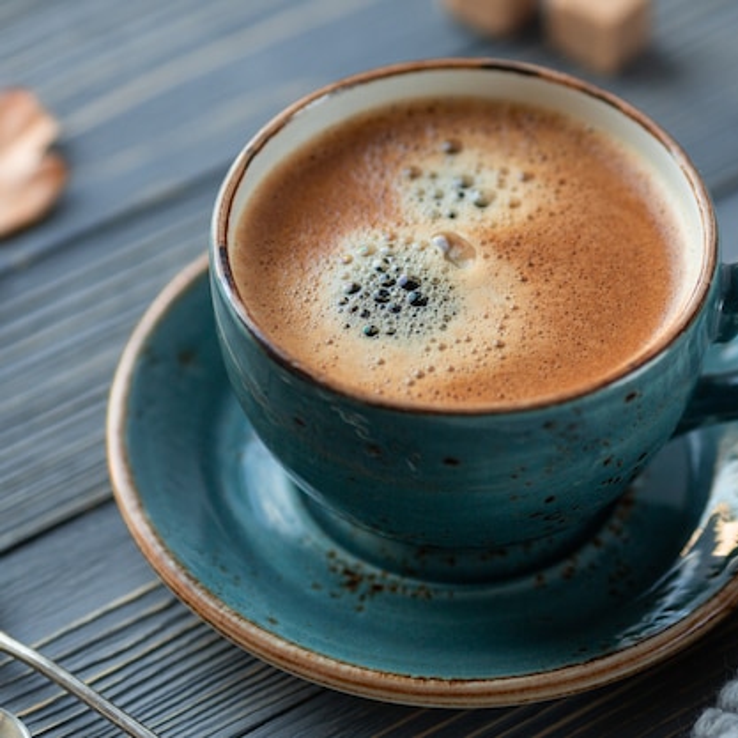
Prompt: The point at x=76, y=390 and the blue ceramic cup: which one is nearer to the camera? Reply in plain English.
Response: The blue ceramic cup, I think.

Prompt: please estimate depth for the blue saucer
Reply in plain English.
Response: The depth is 410 mm.

Prompt: I'd like the distance from the camera to the point at x=197, y=407. Reply in plain English.
Response: Estimated at 447 mm.

Prompt: Next, the distance between the coffee located at x=461, y=255 and the blue saucer located at x=411, y=620. Reply in plain English.
Response: My estimate is 71 mm.

Prompt: how far away is the point at x=197, y=407 from the point at x=468, y=200
Reply in plain English.
Response: About 74 mm apart.

Prompt: Quick one: depth of the coffee? Reply in plain English.
Response: 414 mm or so.

Prompt: If I'm looking through this camera, how far away is the point at x=461, y=200? Reply in plain English.
Response: 425 mm, roughly.

Prompt: What distance separates the point at x=468, y=200 from the camera? Reply in plain English.
Response: Its depth is about 426 mm.

